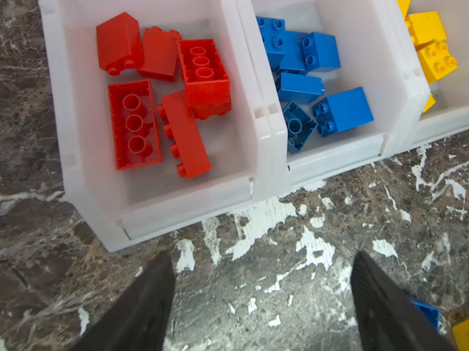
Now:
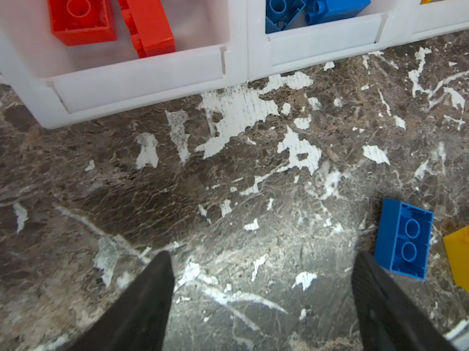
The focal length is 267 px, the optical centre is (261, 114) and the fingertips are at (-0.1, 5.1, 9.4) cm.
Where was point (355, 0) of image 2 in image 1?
[360, 121]
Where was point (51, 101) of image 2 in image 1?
[118, 234]
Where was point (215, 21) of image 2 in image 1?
[244, 151]
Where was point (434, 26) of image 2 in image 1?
[431, 135]
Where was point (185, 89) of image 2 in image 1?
[220, 210]
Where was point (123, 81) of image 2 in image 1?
[173, 212]
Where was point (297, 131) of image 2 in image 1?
[313, 230]
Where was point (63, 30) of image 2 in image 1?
[125, 166]
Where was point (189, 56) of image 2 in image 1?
[224, 188]
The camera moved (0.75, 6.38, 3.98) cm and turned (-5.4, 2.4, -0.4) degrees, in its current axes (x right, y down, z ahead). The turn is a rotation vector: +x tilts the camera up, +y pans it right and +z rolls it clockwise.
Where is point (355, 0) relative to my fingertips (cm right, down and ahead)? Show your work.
Match in image 1: (360, 121)
Lens distortion: small, but non-square pixels can throw off triangulation
Estimated depth ≈ 20.3 cm
Right of the camera ≈ 7.2 cm
Down from the camera ≈ -8.1 cm
From the fingertips = (right, down, depth) - fingertips = (7.2, -8.1, 20.3) - (-0.1, 5.1, 9.4) = (7.3, -13.2, 10.9) cm
Is that point where the fingertips would close? no
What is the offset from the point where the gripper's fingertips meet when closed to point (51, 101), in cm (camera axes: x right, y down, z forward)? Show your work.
Match in image 1: (118, 234)
Lens distortion: small, but non-square pixels can throw off triangulation
Estimated depth ≈ 14.0 cm
Right of the camera = (x - centre x) * depth / focal length = (51 - 261) * 14.0 / 267 = -11.0 cm
Down from the camera = (y - centre y) * depth / focal length = (101 - 114) * 14.0 / 267 = -0.7 cm
From the fingertips = (right, down, depth) - fingertips = (-11.0, -0.7, 14.0) - (-0.1, 5.1, 9.4) = (-10.9, -5.8, 4.6) cm
Is that point where the fingertips would close? no
